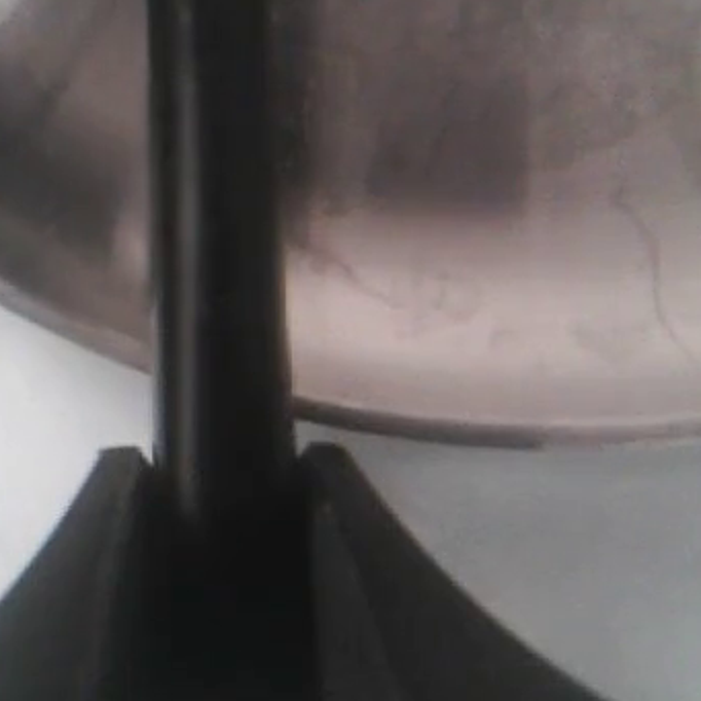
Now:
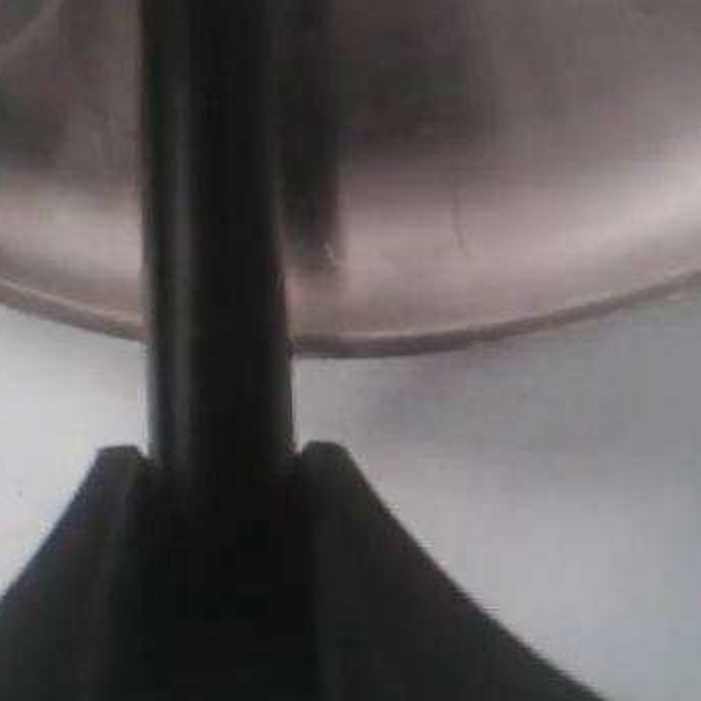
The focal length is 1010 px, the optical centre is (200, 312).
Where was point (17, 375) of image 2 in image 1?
[48, 407]
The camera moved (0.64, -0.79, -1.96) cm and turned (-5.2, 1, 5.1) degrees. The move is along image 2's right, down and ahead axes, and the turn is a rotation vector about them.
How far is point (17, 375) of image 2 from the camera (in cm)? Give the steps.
Same point in image 1: (48, 407)
Lens distortion: small
With the camera's turn undone = (48, 407) rotated by (5.2, -1, -5.1) degrees = (36, 329)
Shift in y = 329 - 375 = -46 px
Pixels from centre = 329 - 312 = 17 px
Depth = (focal length × move down - pixels from centre × move ahead) / shift = (1010 × (-0.79) - 17 × (-1.96)) / (-46) = (-797.9 - (-33.32)) / (-46) = -764.58 / (-46) = 16.6 cm
